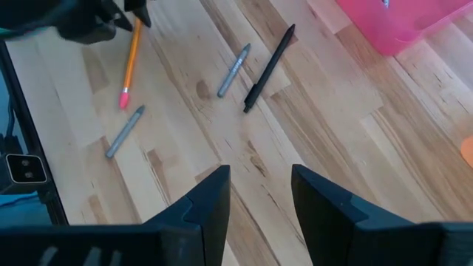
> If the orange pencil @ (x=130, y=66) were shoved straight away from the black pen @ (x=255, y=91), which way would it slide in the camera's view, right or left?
left
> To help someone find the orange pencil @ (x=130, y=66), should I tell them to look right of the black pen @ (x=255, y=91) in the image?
no
